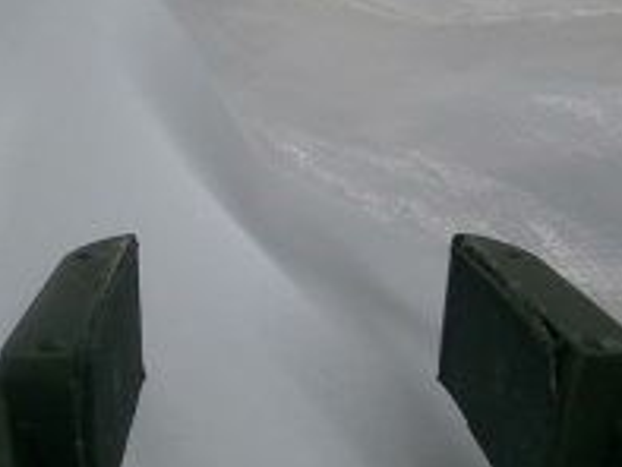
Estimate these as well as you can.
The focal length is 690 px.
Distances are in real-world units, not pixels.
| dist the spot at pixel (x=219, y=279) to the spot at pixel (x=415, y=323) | 5 centimeters |
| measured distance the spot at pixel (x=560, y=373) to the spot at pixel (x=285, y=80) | 13 centimeters |
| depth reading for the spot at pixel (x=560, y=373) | 7 centimeters |
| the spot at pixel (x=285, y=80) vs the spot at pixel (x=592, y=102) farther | the spot at pixel (x=285, y=80) |
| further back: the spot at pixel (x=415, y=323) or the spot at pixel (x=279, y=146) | the spot at pixel (x=279, y=146) |
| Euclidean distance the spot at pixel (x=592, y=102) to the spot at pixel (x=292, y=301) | 8 centimeters |
